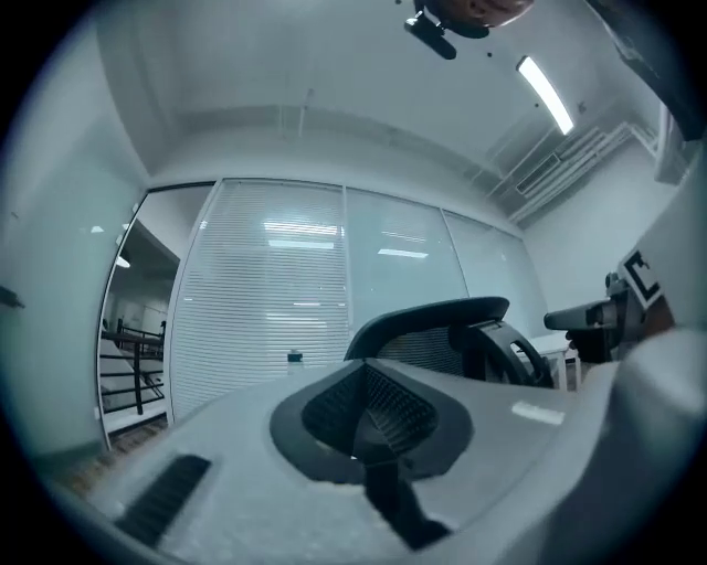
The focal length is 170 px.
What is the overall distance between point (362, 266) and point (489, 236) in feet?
6.185

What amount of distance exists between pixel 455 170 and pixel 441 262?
2.062 m

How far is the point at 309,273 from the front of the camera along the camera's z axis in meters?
1.025

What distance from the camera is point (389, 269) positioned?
118.4cm

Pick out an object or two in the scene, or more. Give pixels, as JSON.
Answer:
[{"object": "backrest", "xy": [436, 326]}]

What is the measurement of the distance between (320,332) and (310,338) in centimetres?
6.4

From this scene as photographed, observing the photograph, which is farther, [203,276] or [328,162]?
[328,162]

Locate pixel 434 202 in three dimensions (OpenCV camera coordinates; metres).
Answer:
(0.875, -0.880, 1.665)

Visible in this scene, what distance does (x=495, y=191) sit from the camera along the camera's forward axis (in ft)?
7.359

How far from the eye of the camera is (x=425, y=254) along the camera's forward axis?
1.339m

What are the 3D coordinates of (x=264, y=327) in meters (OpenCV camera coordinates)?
(-0.512, 0.259, 0.842)

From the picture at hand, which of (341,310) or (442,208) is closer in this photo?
(341,310)

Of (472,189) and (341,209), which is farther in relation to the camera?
(472,189)

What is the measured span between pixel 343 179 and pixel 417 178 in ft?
3.190

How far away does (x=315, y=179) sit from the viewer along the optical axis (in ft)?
4.275

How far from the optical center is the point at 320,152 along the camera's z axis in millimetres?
1492

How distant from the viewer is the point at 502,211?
2.304m

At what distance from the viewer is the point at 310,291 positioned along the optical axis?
98.5cm
